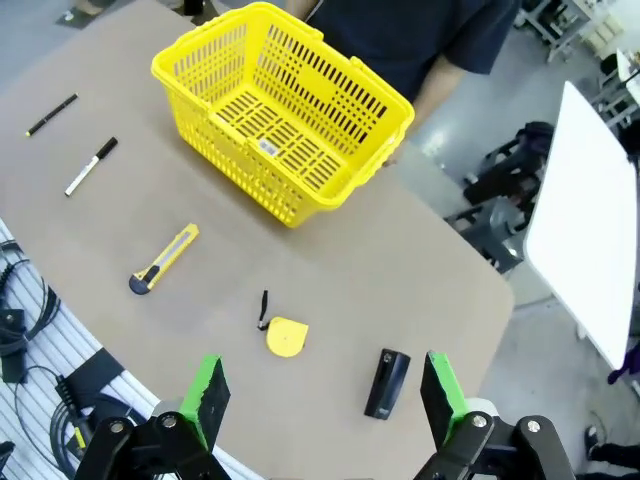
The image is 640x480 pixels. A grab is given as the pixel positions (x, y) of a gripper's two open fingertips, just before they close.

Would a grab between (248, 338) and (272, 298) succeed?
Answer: No

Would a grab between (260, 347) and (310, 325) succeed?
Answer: Yes

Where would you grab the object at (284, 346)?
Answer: [[276, 312], [294, 360]]

